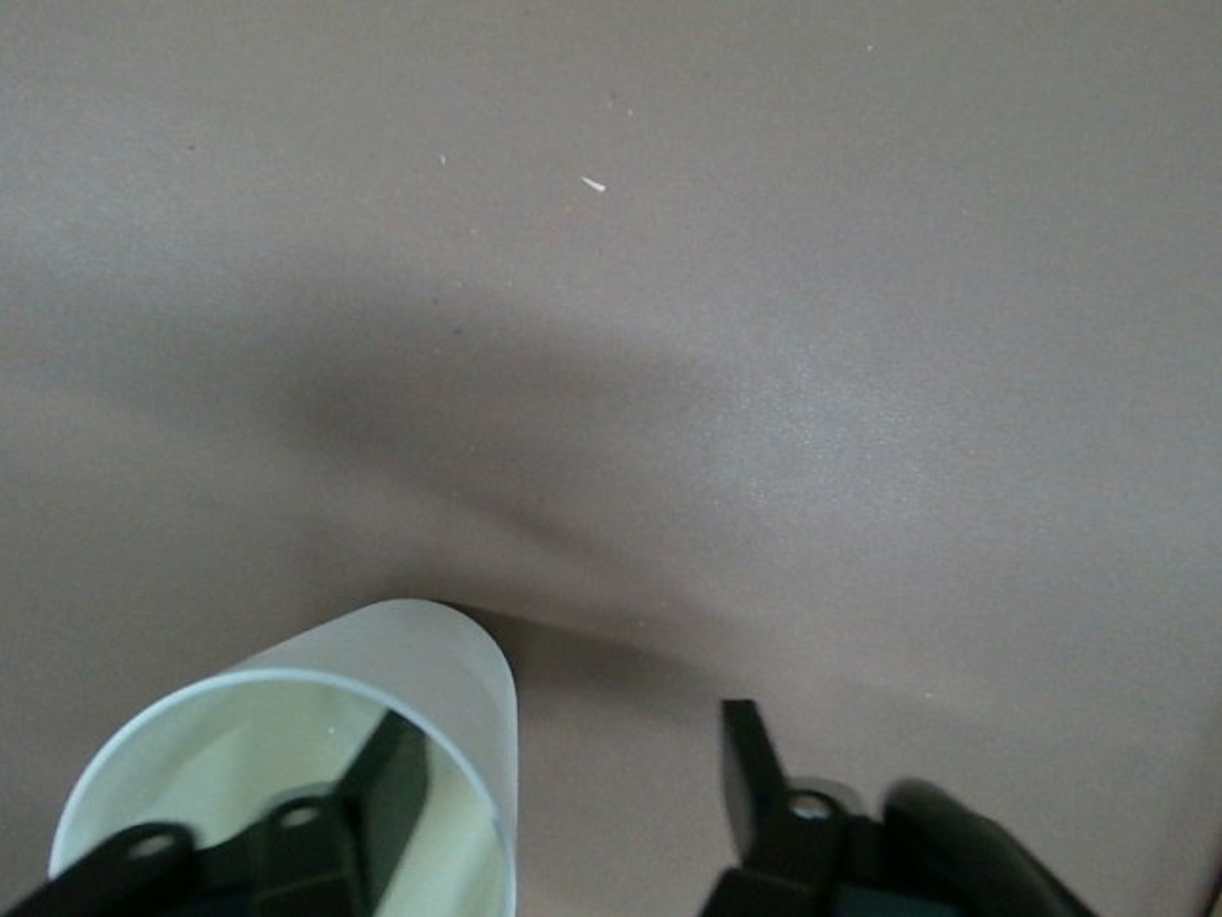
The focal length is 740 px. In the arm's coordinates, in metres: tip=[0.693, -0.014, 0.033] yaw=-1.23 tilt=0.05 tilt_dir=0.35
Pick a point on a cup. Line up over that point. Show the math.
Cup: pixel (277, 725)
Going straight down, the gripper lands at: (574, 675)
Error right in the image ≈ -0.073 m
Error up in the image ≈ -0.005 m
Image right, in the arm's axes = (cos(yaw), sin(yaw)) = (cos(-1.23), sin(-1.23)) = (0.334, -0.942)
Image up, in the arm's axes = (-sin(yaw), cos(yaw)) = (0.942, 0.334)
Move = error right × image right + error up × image up = -0.073 × (0.334, -0.942) + (-0.005) × (0.942, 0.334) = (-0.029, 0.067) m
Target = tip + move = (0.693, -0.014) + (-0.029, 0.067) = (0.664, 0.053) m
Distance to move = √((-0.029)² + 0.067²) = 0.073 m
Lined up before the move (within 0.02 m)? 0.073 ≥ 0.02, so no
